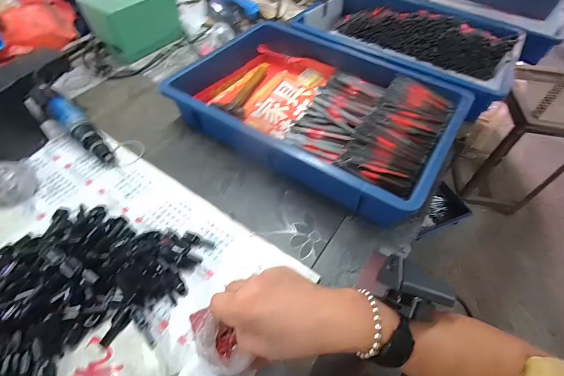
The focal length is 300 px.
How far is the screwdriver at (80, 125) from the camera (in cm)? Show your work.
Edges: (50, 98), (115, 161)
Real size across the line of sight: about 14.4 cm
Size in the image = sqrt((115 - 50)^2 + (161 - 98)^2) = 91 px
Distance from the camera = focal length * real size / size in the image = 300 * 14.4 / 91 = 47.5 cm
